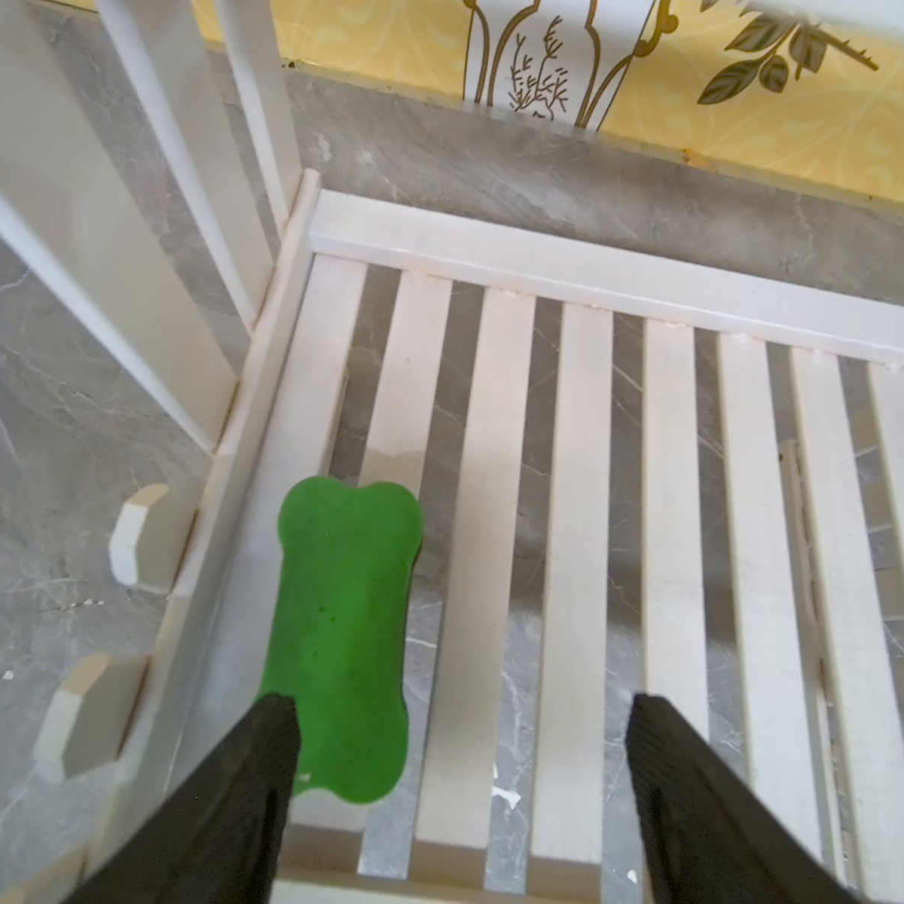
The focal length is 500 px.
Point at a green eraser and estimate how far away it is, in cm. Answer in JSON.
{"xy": [347, 532], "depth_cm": 13.9}
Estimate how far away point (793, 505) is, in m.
0.190
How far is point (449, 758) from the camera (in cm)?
13.6
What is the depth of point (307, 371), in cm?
17.2
